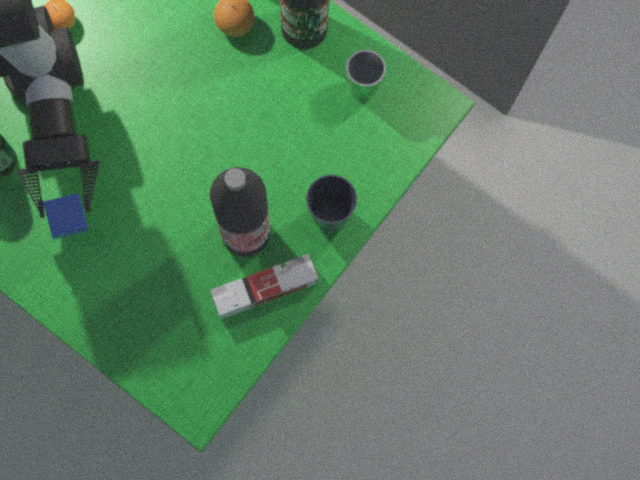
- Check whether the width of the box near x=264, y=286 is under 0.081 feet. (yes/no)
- no
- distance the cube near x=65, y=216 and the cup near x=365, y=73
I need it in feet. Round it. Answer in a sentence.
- Between the cube near x=65, y=216 and the cup near x=365, y=73, the distance is 2 feet.
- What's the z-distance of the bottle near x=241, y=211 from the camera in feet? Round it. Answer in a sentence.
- In this image, the depth of the bottle near x=241, y=211 is roughly 5 feet.
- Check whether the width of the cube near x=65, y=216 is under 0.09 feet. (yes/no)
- no
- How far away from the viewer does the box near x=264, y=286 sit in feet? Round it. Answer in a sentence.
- The box near x=264, y=286 lies at roughly 5 feet from the camera.
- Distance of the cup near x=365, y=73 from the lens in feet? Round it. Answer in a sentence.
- The distance between the camera and the cup near x=365, y=73 comes out to 6 feet.
